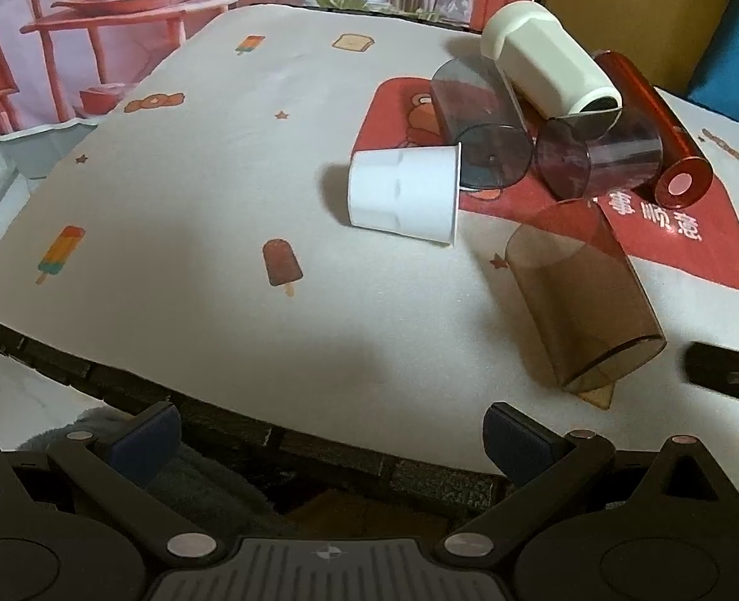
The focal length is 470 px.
The distance from the camera to the table at pixel (212,152) comes out to 330 mm.
distance from the white paper cup at pixel (404,196) to the red cup at pixel (666,128) is roughly 254 mm
Looking at the red cup at pixel (666,128) and the white paper cup at pixel (404,196), the camera sits closer to the white paper cup.
The cream cup at pixel (549,57) sits 338 mm from the camera.
The estimated distance from the cream cup at pixel (549,57) to the table at pixel (212,152) is 287 mm.
The camera is separated from the spot at pixel (395,141) by 350 mm.
